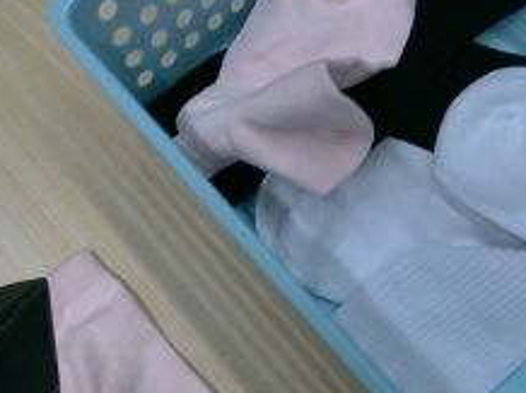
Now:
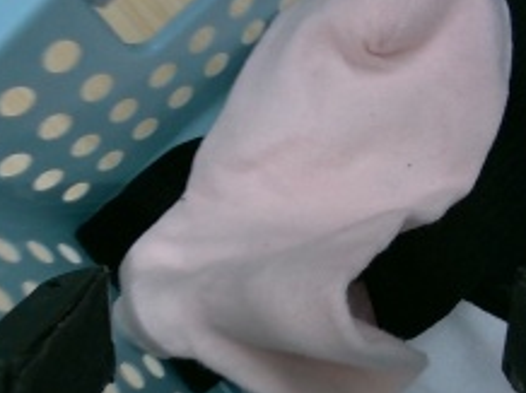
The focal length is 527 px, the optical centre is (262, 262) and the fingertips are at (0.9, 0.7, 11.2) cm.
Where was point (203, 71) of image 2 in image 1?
[230, 5]
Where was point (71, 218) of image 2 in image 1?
[140, 98]
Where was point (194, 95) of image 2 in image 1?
[222, 22]
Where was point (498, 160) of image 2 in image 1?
[410, 51]
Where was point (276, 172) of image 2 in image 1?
[277, 59]
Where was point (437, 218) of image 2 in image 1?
[377, 73]
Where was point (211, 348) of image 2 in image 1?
[244, 136]
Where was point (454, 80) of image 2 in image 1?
[383, 4]
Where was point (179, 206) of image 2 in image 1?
[214, 85]
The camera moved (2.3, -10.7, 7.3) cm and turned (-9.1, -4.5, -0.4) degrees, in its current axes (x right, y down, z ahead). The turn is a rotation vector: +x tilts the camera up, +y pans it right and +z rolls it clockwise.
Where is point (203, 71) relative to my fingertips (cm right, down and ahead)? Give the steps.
Match in image 1: (230, 5)
Lens distortion: small
Corrected for the turn = (230, 5) rotated by (9.1, 4.5, 0.4) degrees = (273, -108)
Parallax in y = -108 - 71 = -179 px
Pixels from centre = -108 - 262 = -370 px
Depth = (focal length * move down - pixels from centre * move ahead) / parallax = (527 * (-10.7) - (-370) * 7.3) / (-179) = (-5638.9 - (-2701)) / (-179) = -2937.9 / (-179) = 16.4 cm
Right of the camera = (x - centre x) * depth / focal length = (203 - 262) * 16.4 / 527 = -1.8 cm
Down from the camera = (y - centre y) * depth / focal length = (71 - 262) * 16.4 / 527 = -5.9 cm
From the fingertips = (right, down, depth) - fingertips = (-1.8, -5.9, 16.4) - (0.9, 0.7, 11.2) = (-2.7, -6.6, 5.2) cm
Between the fingers? no
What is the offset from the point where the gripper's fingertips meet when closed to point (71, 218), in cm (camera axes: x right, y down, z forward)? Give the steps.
Match in image 1: (140, 98)
Lens distortion: small
Corrected for the turn = (140, 98) rotated by (9.1, 4.5, 0.4) degrees = (178, 3)
Parallax in y = 3 - 218 = -215 px
Pixels from centre = 3 - 262 = -259 px
Depth = (focal length * move down - pixels from centre * move ahead) / parallax = (527 * (-10.7) - (-259) * 7.3) / (-215) = (-5638.9 - (-1890.7)) / (-215) = -3748.2 / (-215) = 17.4 cm
Right of the camera = (x - centre x) * depth / focal length = (71 - 262) * 17.4 / 527 = -6.3 cm
Down from the camera = (y - centre y) * depth / focal length = (218 - 262) * 17.4 / 527 = -1.5 cm
From the fingertips = (right, down, depth) - fingertips = (-6.3, -1.5, 17.4) - (0.9, 0.7, 11.2) = (-7.2, -2.2, 6.2) cm
Between the fingers? no
